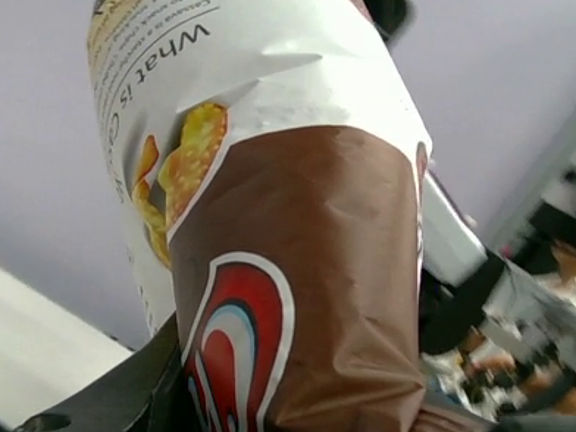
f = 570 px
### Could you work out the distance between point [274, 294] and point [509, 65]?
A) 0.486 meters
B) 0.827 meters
B) 0.827 meters

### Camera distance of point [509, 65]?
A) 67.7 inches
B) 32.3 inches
B) 32.3 inches

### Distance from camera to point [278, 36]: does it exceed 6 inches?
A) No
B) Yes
A) No

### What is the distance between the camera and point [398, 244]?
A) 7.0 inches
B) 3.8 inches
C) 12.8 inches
B) 3.8 inches

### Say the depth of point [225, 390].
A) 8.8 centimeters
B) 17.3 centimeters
A) 8.8 centimeters

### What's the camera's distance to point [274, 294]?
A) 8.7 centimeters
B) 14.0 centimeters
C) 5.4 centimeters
A) 8.7 centimeters

